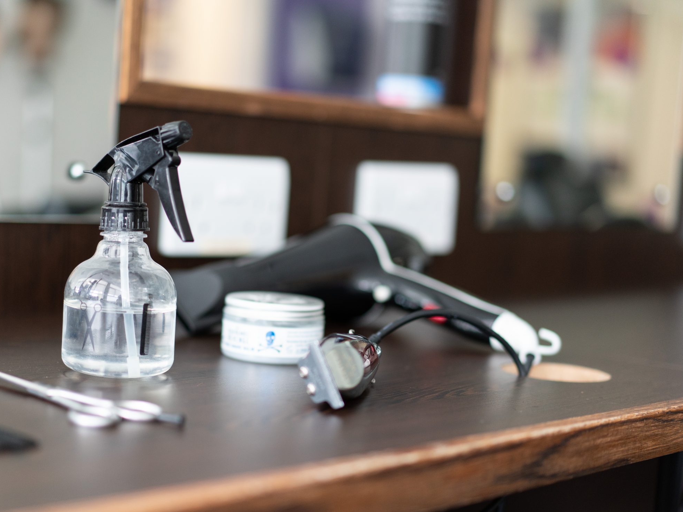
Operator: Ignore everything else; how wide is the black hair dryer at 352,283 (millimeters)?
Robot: 85
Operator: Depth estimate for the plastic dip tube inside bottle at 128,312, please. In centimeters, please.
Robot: 89.6
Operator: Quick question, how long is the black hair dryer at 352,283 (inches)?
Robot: 13.0
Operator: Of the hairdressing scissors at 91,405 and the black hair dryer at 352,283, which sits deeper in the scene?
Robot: black hair dryer
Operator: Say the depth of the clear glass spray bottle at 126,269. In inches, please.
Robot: 35.8
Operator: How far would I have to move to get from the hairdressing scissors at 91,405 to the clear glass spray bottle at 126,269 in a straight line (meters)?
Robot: 0.135
